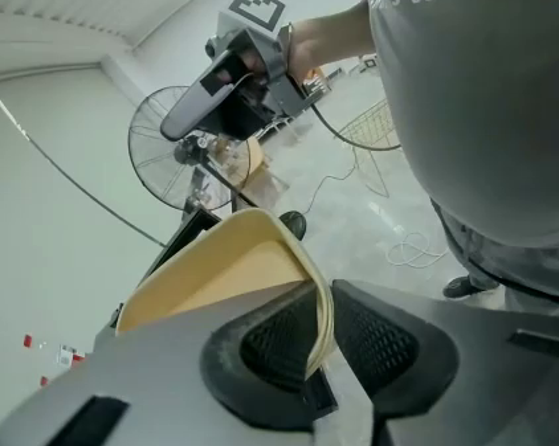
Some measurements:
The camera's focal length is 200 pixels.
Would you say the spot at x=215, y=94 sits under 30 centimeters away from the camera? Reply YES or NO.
YES

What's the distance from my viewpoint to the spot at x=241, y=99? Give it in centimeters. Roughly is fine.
It's about 20 centimeters away.

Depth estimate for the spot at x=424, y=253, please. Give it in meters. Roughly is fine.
The camera is 0.92 meters from the spot at x=424, y=253.

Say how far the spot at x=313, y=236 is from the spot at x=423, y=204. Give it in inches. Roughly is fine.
Around 33 inches, point to point.

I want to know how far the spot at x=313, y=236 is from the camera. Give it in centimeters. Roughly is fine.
The depth is 155 centimeters.

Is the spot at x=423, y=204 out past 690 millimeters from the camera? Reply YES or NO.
YES

